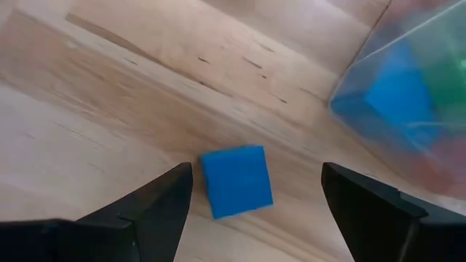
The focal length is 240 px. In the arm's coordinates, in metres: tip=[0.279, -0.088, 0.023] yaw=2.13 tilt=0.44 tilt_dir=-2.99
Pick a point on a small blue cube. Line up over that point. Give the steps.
Small blue cube: pixel (235, 166)
Spot straight below the gripper: (257, 169)
Gap right in the image ≈ -0.011 m
Gap up in the image ≈ 0.002 m
Image right, in the arm's axes = (cos(yaw), sin(yaw)) = (cos(2.13), sin(2.13)) = (-0.531, 0.848)
Image up, in the arm's axes = (-sin(yaw), cos(yaw)) = (-0.848, -0.531)
Move = gap right × image right + gap up × image up = -0.011 × (-0.531, 0.848) + 0.002 × (-0.848, -0.531) = (0.004, -0.010) m
Goal = tip + move = (0.279, -0.088) + (0.004, -0.010) = (0.283, -0.098) m
Length of the move = √(0.004² + (-0.010)²) = 0.011 m
Lined up before the move (within 0.02 m)? 0.011 < 0.02, so yes
